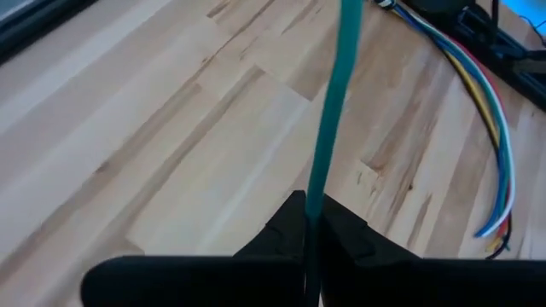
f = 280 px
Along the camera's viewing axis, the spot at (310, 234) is 9 centimeters out.
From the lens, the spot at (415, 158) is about 37 centimeters away.
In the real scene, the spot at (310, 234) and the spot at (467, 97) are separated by 47 centimeters, point to point.
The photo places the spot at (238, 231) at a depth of 29 centimeters.
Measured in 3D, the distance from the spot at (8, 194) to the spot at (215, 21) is 29 centimeters.
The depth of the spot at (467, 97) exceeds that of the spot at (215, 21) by 8 centimeters.
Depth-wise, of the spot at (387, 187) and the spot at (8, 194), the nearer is the spot at (8, 194).
